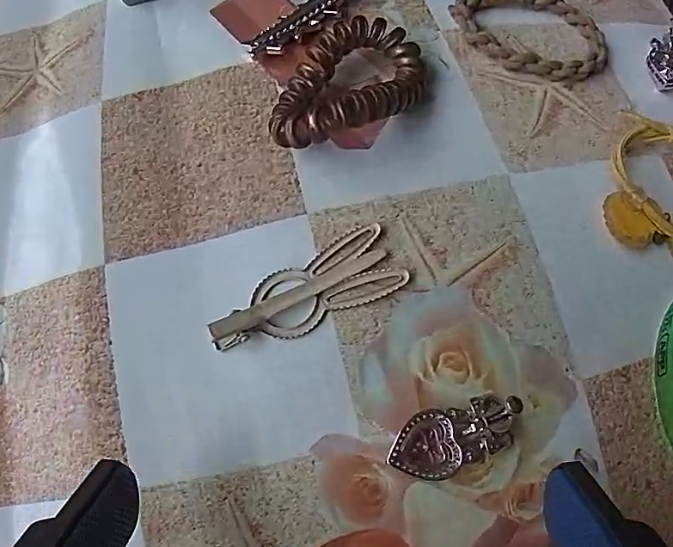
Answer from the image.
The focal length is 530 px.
Point [461, 53] lies at roughly 17.8 cm from the camera.
Of point [297, 44] and point [186, 313], nearest the camera position is point [186, 313].
The range from the camera to point [379, 530] is 12.2 cm.
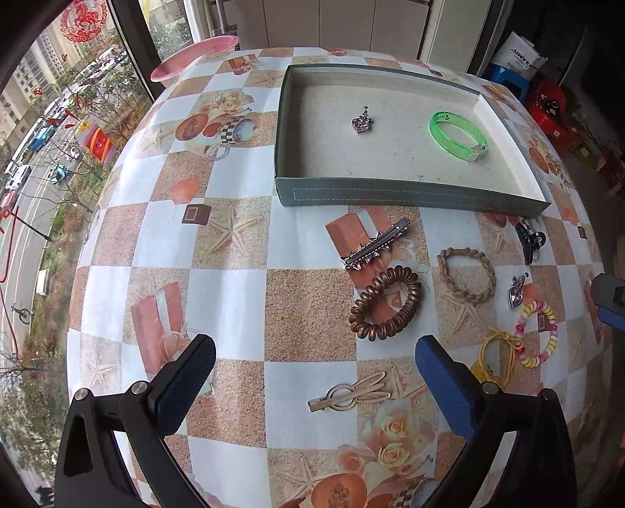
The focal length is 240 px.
Point [188, 369] lies at roughly 7.9 cm from the camera.
The range from the camera to point [349, 182] is 16.3 cm.
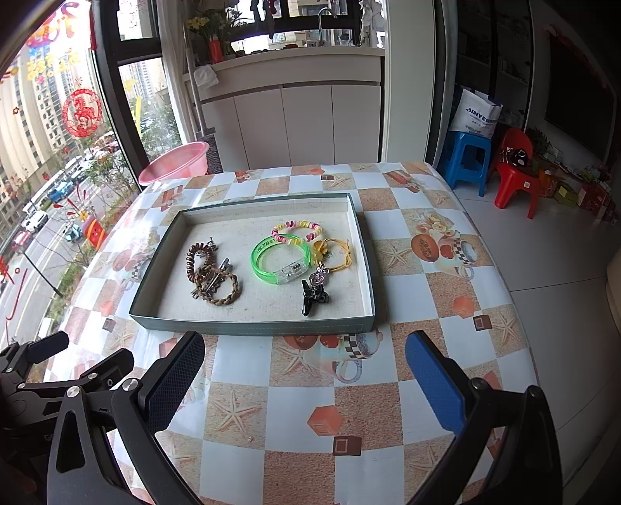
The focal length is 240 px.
Point [456, 272] lies at roughly 27.4 cm from the camera.
The range from the camera to point [266, 443] is 17.4 cm.
